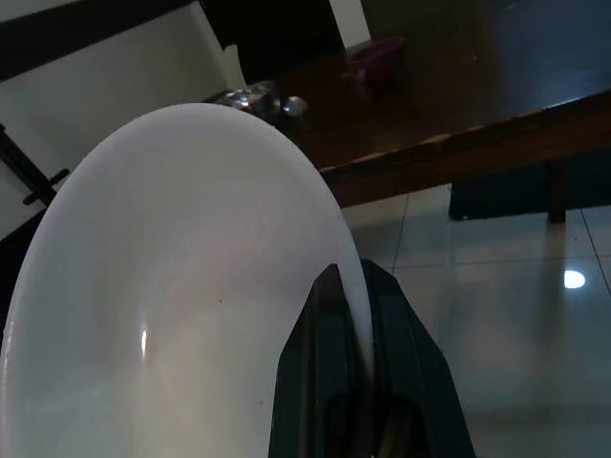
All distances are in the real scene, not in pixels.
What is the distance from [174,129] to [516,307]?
1033mm

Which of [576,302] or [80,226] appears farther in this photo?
[576,302]

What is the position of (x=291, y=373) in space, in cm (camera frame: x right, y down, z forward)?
(-0.2, 2.7, 7.0)

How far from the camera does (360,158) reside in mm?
444

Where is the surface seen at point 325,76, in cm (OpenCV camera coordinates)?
(4.0, -29.8, 80.0)

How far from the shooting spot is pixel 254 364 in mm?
124

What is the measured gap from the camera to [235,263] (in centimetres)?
13.3

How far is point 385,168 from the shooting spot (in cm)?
44.6

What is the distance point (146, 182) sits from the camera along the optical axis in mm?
131

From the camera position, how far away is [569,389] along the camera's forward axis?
0.803 m

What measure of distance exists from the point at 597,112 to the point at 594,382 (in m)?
0.683

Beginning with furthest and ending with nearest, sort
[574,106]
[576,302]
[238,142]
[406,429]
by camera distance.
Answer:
[576,302]
[574,106]
[238,142]
[406,429]

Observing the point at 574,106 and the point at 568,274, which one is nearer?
the point at 574,106

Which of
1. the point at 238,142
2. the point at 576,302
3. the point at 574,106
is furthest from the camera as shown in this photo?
the point at 576,302

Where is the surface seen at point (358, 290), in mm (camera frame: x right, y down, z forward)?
(11, 14, 78)

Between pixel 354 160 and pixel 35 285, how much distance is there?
0.356 meters

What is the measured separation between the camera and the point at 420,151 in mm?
428

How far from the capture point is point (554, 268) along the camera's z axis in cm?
99.4

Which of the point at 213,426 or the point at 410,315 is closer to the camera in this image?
the point at 410,315

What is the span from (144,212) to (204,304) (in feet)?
0.129

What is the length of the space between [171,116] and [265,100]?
603mm

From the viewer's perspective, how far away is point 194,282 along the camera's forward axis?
0.142 m

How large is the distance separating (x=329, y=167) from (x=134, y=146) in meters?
0.344
